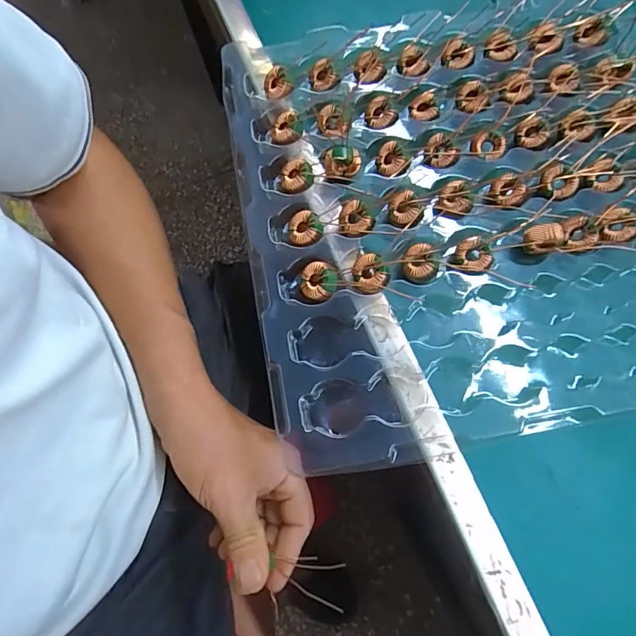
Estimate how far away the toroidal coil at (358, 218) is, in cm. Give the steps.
Endpoints: (356, 198), (356, 237)
Physical size ≈ 2.4 cm
Size in the image = 237 - 198 = 39 px
Focal length ≈ 430 px
Distance from the camera = focal length × physical size / size in the image = 430 × 2.4 / 39 = 26.5 cm
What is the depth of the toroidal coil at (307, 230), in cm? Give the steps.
Endpoints: (304, 209), (304, 246)
Physical size ≈ 2.2 cm
Size in the image = 246 - 209 = 37 px
Distance from the camera = focal length × physical size / size in the image = 430 × 2.2 / 37 = 25.6 cm
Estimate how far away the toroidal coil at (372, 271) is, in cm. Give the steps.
Endpoints: (369, 252), (369, 295)
Physical size ≈ 2.5 cm
Size in the image = 295 - 252 = 43 px
Distance from the camera = focal length × physical size / size in the image = 430 × 2.5 / 43 = 25.0 cm
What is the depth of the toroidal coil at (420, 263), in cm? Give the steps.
Endpoints: (420, 242), (420, 284)
Physical size ≈ 2.5 cm
Size in the image = 284 - 242 = 42 px
Distance from the camera = focal length × physical size / size in the image = 430 × 2.5 / 42 = 25.6 cm
